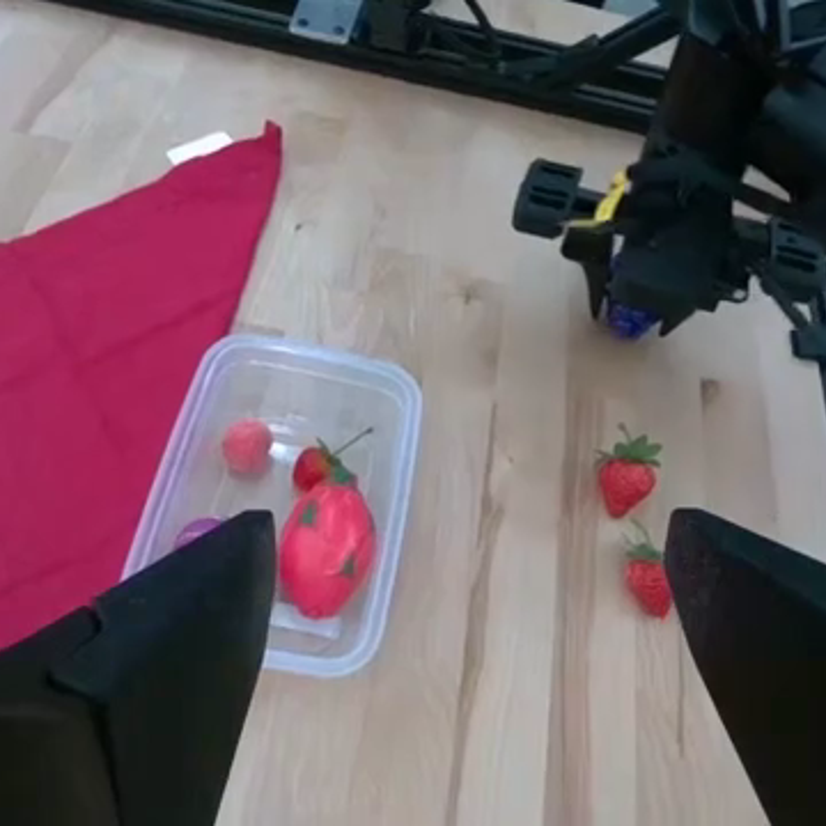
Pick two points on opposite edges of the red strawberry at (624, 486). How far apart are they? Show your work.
Real size ≈ 4.8 cm
Edge pixels: (621, 516), (631, 436)
Size in pixels = √((631 − 621)² + (516 − 436)²) = 81 px
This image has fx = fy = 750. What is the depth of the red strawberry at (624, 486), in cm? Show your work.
Distance = focal length × real size / size in pixels = 750 × 4.8 / 81 = 44.4 cm
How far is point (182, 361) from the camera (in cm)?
45.4
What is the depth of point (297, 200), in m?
0.54
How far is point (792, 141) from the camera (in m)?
0.33
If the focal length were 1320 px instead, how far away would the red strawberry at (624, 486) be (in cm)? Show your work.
Distance = focal length × real size / size in pixels = 1320 × 4.8 / 81 = 78.2 cm
